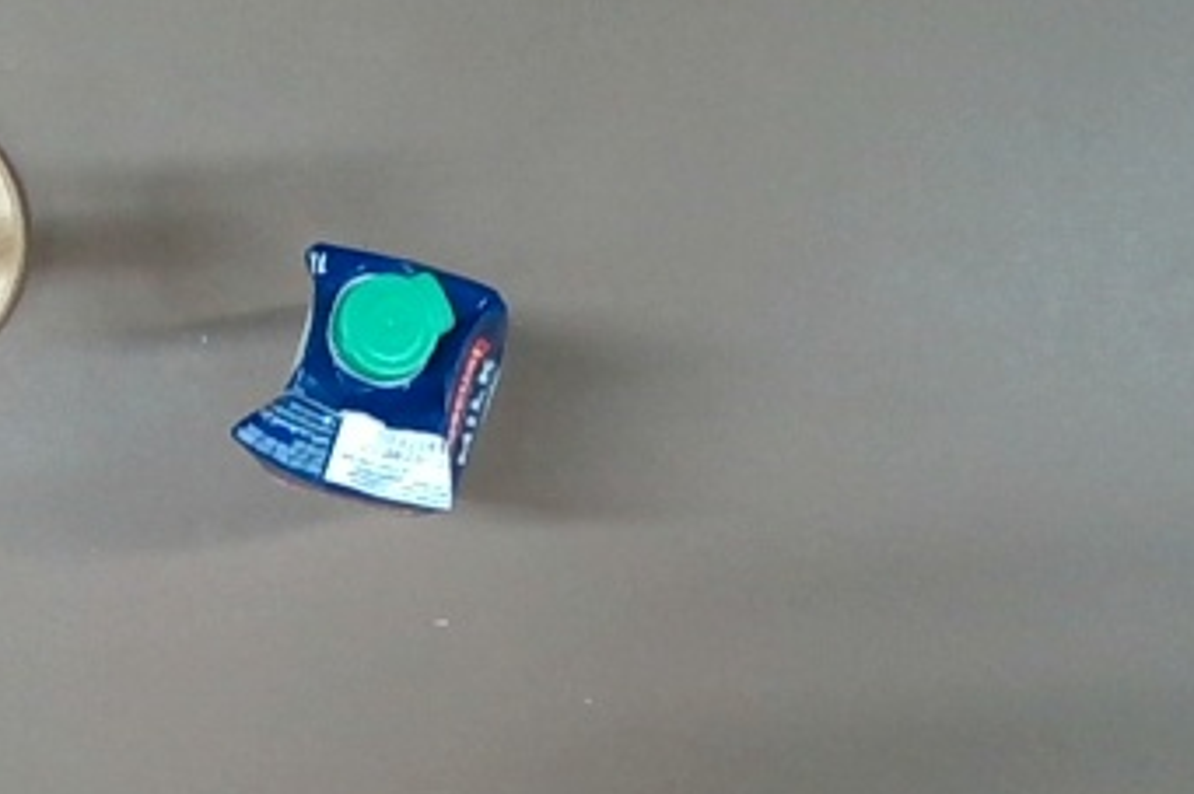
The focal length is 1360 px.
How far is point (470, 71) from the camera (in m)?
0.587
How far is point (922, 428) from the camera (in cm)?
60.1
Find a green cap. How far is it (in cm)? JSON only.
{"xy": [393, 316], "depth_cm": 40.5}
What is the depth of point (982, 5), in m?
0.579
